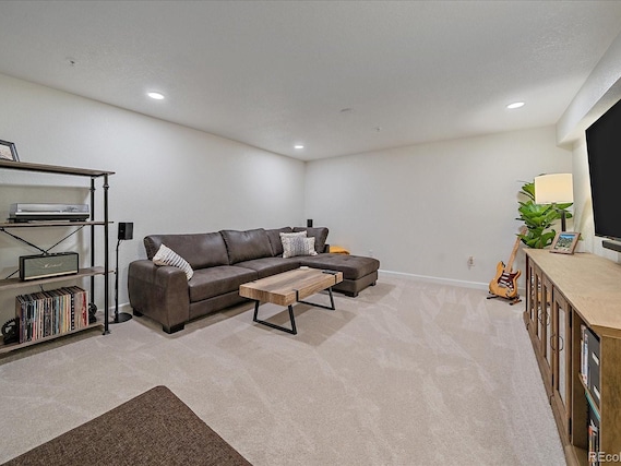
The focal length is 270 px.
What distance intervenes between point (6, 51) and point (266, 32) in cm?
206

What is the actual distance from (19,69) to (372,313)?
4.08 m

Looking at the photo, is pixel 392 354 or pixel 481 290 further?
pixel 481 290

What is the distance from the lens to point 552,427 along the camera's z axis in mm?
1477

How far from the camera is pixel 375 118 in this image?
3490 mm

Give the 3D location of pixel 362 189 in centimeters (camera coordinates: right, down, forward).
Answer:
(103, -86, 535)

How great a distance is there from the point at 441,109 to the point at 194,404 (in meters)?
3.68

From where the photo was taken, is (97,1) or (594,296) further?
(97,1)

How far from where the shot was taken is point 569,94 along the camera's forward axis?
9.09ft

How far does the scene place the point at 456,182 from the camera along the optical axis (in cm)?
438

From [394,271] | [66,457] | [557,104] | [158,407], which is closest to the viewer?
[66,457]

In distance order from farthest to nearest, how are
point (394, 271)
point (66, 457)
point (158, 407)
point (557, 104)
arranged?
point (394, 271) → point (557, 104) → point (158, 407) → point (66, 457)

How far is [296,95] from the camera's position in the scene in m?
2.86

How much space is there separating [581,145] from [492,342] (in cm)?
257

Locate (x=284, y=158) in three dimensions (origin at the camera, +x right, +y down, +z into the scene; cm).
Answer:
(-54, -153, 562)

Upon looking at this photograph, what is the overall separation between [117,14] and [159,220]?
2378mm

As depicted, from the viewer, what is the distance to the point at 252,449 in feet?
4.43

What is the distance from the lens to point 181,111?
3293 millimetres

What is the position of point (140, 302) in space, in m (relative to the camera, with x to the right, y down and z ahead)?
(-1.84, 0.76, 2.94)

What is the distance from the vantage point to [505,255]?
4038 mm

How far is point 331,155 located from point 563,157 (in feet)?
11.8

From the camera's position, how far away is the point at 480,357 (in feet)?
7.19

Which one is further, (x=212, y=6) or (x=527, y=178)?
(x=527, y=178)
